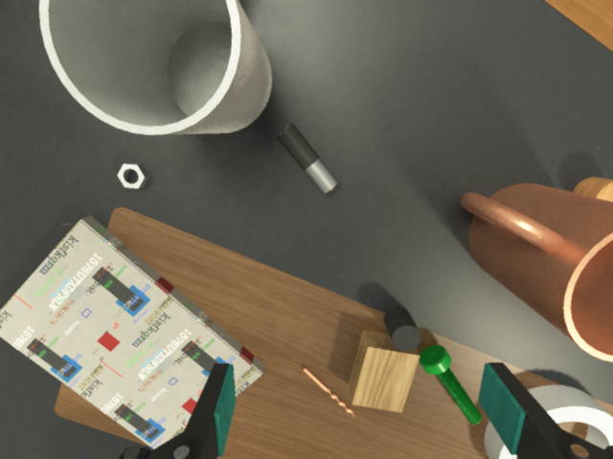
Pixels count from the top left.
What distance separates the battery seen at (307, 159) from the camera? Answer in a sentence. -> The picture puts the battery seen at (307, 159) at a depth of 9.1 in.
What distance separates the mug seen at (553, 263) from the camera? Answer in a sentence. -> The picture puts the mug seen at (553, 263) at a depth of 6.8 in.
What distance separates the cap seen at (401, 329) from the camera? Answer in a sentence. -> The picture puts the cap seen at (401, 329) at a depth of 9.8 in.
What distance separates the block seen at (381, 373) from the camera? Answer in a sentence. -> The picture puts the block seen at (381, 373) at a depth of 10.5 in.
